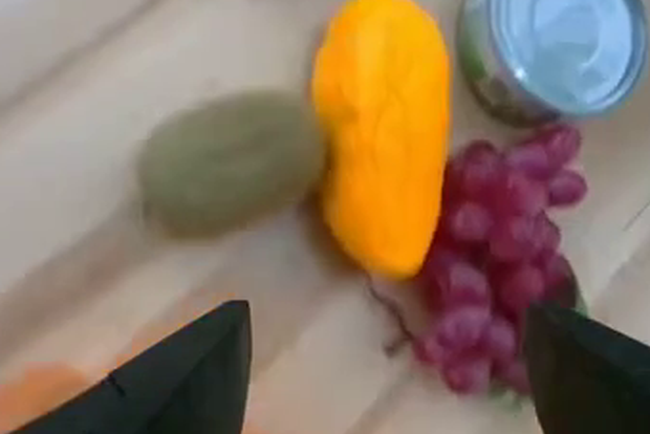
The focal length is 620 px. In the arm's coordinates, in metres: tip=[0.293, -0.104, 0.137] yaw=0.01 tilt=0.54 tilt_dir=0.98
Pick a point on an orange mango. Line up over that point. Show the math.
Orange mango: at (385, 127)
Spot straight below the gripper: (243, 294)
Error right in the image ≈ 0.042 m
Error up in the image ≈ 0.062 m
Image right, in the arm's axes = (cos(yaw), sin(yaw)) = (cos(0.01), sin(0.01)) = (1.000, 0.010)
Image up, in the arm's axes = (-sin(yaw), cos(yaw)) = (-0.010, 1.000)
Move = error right · image right + error up · image up = 0.042 · (1.000, 0.010) + 0.062 · (-0.010, 1.000) = (0.041, 0.062) m
New position = tip + move = (0.293, -0.104) + (0.041, 0.062) = (0.334, -0.042) m
Distance to move = √(0.041² + 0.062²) = 0.074 m
Lined up before the move (within 0.02 m)? 0.074 ≥ 0.02, so no
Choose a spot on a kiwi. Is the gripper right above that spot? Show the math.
Kiwi: at (228, 161)
Spot straight below the gripper: (243, 294)
Error right in the image ≈ -0.014 m
Error up in the image ≈ 0.047 m
Image right, in the arm's axes = (cos(yaw), sin(yaw)) = (cos(0.01), sin(0.01)) = (1.000, 0.010)
Image up, in the arm's axes = (-sin(yaw), cos(yaw)) = (-0.010, 1.000)
Move = error right · image right + error up · image up = -0.014 · (1.000, 0.010) + 0.047 · (-0.010, 1.000) = (-0.014, 0.047) m
New position = tip + move = (0.293, -0.104) + (-0.014, 0.047) = (0.279, -0.057) m
Distance to move = √((-0.014)² + 0.047²) = 0.049 m
Lined up (within 0.02 m)? 0.049 ≥ 0.02, so no
